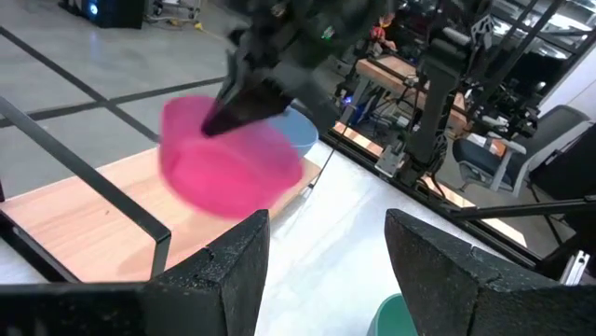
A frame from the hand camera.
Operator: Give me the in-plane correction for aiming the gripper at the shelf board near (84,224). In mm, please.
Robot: Left 231 millimeters; down 99 millimeters
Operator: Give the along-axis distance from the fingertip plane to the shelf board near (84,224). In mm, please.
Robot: Around 169 millimeters
